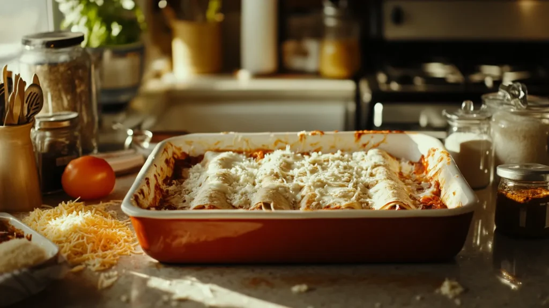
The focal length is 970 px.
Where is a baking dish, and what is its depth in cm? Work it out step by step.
Pixel: (300, 224)
Edge pixels: (121, 208), (473, 208)
Apparent size = 473 - 121 = 352 px
Actual size ≈ 37.4 cm
Distance = focal length × actual size / apparent size = 970 × 37.4 / 352 = 103.1 cm
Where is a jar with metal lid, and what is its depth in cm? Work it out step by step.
Pixel: (64, 78)
Edge pixels: (40, 33), (96, 151)
Apparent size = √((96 - 40)² + (151 - 33)²) = 131 px
Actual size ≈ 17.6 cm
Distance = focal length × actual size / apparent size = 970 × 17.6 / 131 = 130.3 cm
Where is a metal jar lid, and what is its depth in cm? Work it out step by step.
Pixel: (53, 39)
Edge pixels: (21, 41), (83, 38)
Apparent size = √((83 - 21)² + (41 - 38)²) = 62 px
Actual size ≈ 8.4 cm
Distance = focal length × actual size / apparent size = 970 × 8.4 / 62 = 131.4 cm
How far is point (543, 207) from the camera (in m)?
1.088
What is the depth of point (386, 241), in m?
1.034
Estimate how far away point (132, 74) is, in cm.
171.8
